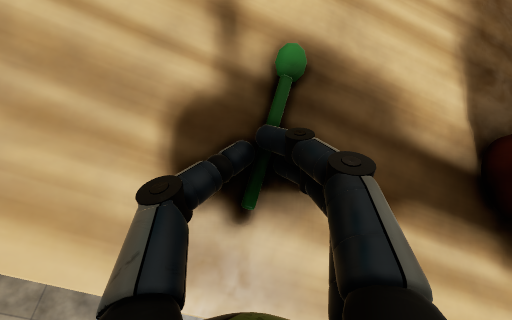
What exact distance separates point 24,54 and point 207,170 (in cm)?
14.8

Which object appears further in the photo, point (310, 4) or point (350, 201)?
point (310, 4)

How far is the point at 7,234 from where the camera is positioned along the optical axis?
108 mm

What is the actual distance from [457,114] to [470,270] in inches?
5.53

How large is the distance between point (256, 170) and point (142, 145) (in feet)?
0.263

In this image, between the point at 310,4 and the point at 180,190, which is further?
the point at 310,4

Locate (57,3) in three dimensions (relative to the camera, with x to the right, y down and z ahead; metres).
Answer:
(-0.137, -0.108, 0.127)

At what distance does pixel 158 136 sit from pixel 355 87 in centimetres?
16.5

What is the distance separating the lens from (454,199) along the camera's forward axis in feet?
0.539

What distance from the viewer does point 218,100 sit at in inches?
5.44

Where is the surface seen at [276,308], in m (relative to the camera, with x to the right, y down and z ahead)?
(0.014, 0.104, 0.129)

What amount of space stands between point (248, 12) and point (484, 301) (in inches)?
12.45

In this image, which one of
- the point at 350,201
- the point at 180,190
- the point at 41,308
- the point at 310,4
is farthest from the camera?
the point at 41,308

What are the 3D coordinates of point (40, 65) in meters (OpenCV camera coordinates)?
(-0.142, -0.062, 0.121)

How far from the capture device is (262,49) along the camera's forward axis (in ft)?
0.489

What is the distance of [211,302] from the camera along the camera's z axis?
0.401 ft

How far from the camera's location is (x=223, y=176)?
0.339 feet

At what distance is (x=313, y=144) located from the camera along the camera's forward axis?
0.287ft

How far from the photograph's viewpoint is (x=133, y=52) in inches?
5.19

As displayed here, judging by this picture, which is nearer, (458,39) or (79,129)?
(79,129)

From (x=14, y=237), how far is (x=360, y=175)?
19.0 cm

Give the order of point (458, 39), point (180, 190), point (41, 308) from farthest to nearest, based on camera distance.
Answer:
1. point (41, 308)
2. point (458, 39)
3. point (180, 190)

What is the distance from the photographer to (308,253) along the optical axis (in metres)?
0.137
